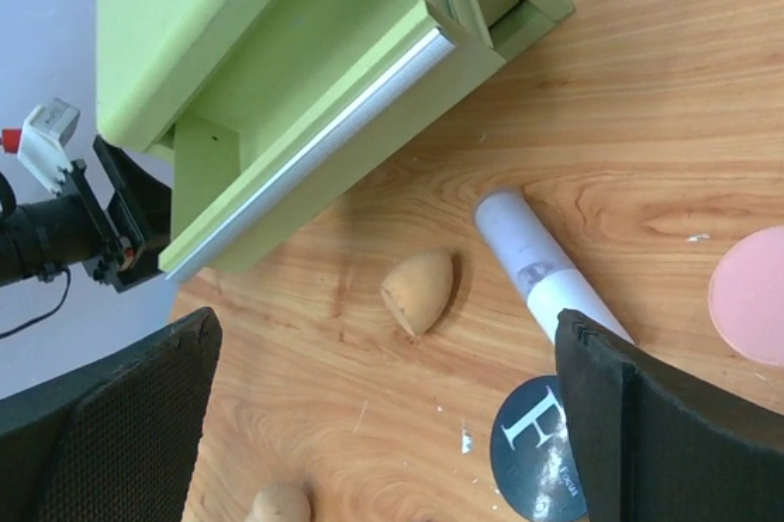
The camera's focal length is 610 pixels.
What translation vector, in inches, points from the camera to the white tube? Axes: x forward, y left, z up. (11.5, -2.4, -0.4)
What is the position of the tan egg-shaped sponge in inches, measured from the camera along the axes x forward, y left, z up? (13.8, -0.1, -1.0)
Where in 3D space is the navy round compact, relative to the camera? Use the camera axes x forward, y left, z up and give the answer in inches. (10.4, -2.2, -3.6)
